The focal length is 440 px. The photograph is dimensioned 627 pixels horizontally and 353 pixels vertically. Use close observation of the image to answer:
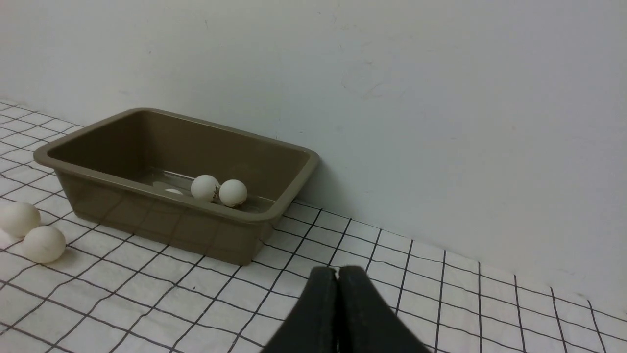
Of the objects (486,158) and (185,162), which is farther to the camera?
(185,162)

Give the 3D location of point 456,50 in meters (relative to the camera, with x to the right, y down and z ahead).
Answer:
(0.161, -0.161, 0.539)

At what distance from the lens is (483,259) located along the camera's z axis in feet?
2.074

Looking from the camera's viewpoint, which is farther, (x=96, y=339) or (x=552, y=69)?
(x=552, y=69)

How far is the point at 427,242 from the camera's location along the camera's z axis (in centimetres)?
65.5

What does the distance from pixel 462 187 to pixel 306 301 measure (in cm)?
54.4

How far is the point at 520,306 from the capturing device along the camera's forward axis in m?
0.559

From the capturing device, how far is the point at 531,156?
1.819ft

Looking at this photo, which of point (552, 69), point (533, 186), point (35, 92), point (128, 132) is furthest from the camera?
point (35, 92)

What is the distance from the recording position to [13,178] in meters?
0.631

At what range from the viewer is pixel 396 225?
26.10 inches

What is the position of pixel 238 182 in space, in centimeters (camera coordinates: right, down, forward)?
(-12.1, -0.2, 63.4)

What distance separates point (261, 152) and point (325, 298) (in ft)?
1.923

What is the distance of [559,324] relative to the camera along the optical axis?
1.768 feet

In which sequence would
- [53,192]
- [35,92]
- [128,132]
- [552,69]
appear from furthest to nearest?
[35,92] → [128,132] → [53,192] → [552,69]

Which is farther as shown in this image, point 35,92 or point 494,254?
point 35,92

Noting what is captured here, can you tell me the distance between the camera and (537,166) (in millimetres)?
556

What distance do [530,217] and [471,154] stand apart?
0.112 meters

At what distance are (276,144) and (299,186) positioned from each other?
123 mm

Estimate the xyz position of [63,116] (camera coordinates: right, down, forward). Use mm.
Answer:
(-485, -127, 835)

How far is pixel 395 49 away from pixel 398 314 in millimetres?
325

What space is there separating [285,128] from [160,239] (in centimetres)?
24.2

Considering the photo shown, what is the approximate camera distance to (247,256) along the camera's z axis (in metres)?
0.529
